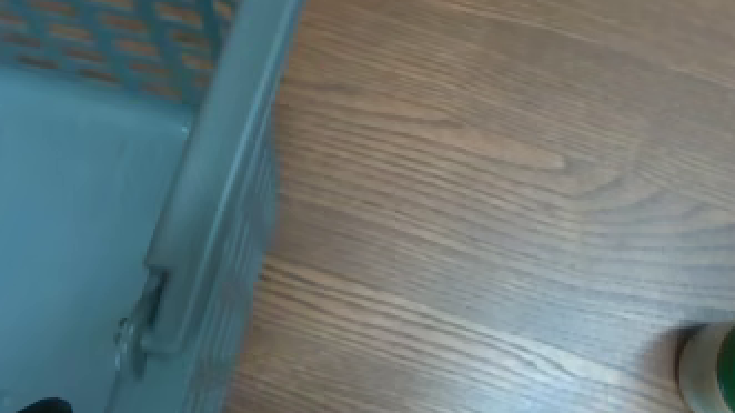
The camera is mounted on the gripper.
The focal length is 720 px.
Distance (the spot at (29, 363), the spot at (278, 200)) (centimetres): 16.2
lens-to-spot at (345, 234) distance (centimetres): 46.3
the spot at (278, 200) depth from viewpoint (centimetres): 47.0
